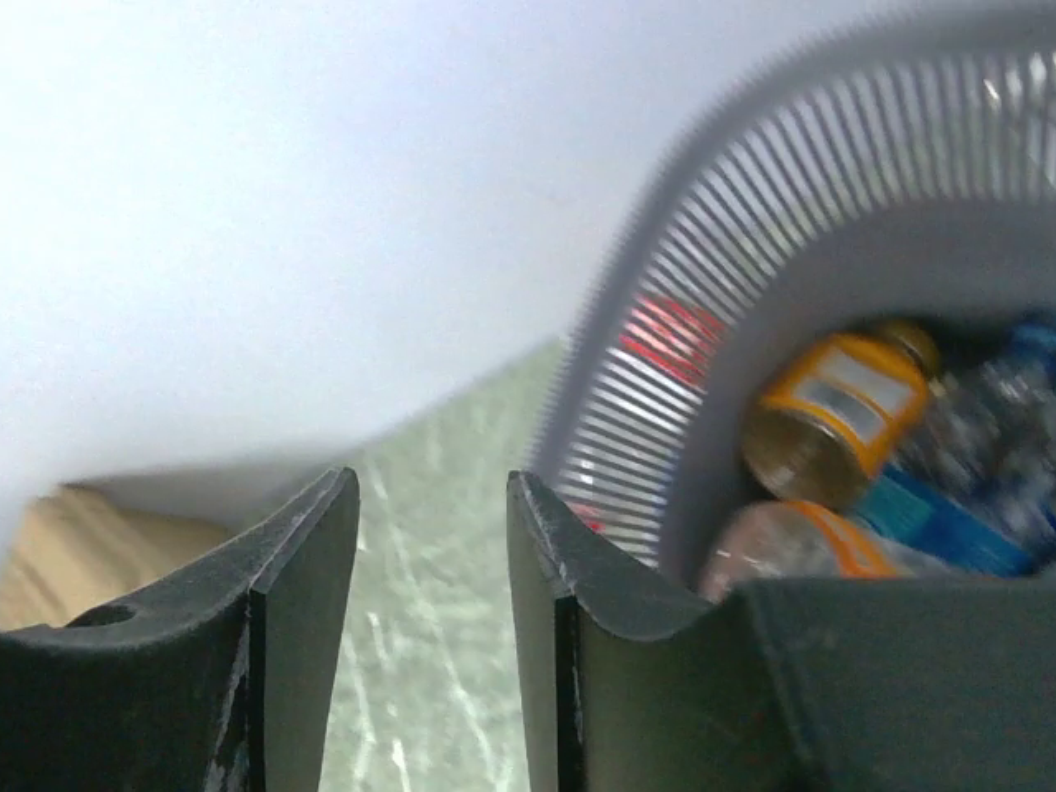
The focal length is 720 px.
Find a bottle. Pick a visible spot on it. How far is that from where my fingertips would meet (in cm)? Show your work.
Where the fingertips would meet: pixel (432, 483), depth ≈ 14.9 cm
Bottle: pixel (839, 408), depth ≈ 32.7 cm
Forward = object depth - fingertip depth = 32.7 - 14.9 = 17.8 cm
Right of the fingertips ≈ 18.0 cm
Down from the fingertips ≈ -1.2 cm
Straight-line distance = √(forward² + right² + down²) = √(17.8² + 18.0² + (-1.2)²) = 25.3 cm
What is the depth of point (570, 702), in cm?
6.8
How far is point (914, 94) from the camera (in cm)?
22.7
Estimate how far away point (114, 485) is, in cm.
71.0
